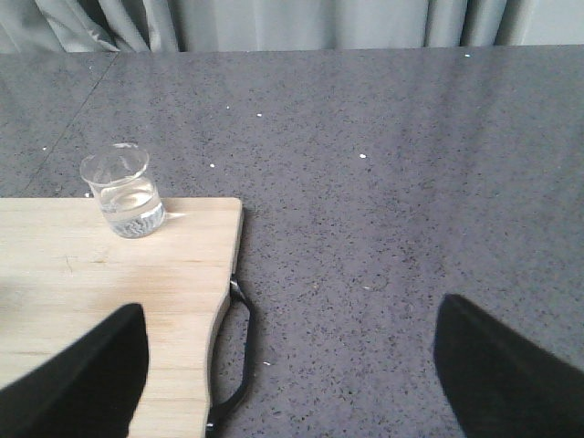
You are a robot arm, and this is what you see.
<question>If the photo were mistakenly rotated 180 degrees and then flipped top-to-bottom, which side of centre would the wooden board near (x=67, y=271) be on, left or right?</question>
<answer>Right</answer>
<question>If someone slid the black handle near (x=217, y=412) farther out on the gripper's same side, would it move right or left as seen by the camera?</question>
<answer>Left</answer>
